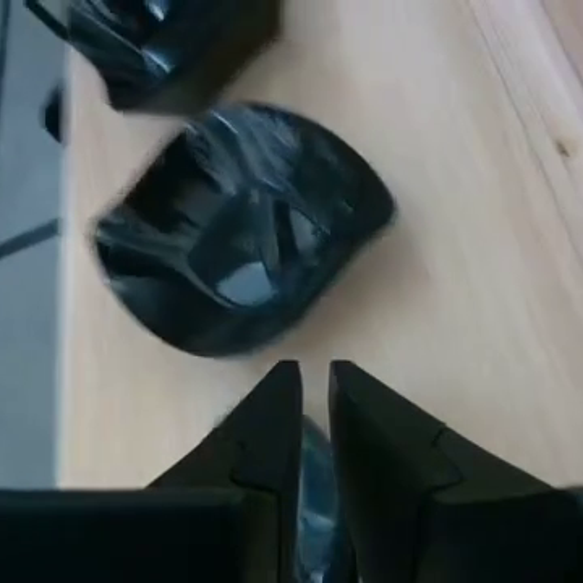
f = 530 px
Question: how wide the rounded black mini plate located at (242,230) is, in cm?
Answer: 8.7 centimeters

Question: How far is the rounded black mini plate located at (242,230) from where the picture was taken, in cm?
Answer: 17.5 centimeters

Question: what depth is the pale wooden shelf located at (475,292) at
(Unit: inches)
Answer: 6.1 inches

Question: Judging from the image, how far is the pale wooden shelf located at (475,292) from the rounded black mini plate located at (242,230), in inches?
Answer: 3.0 inches

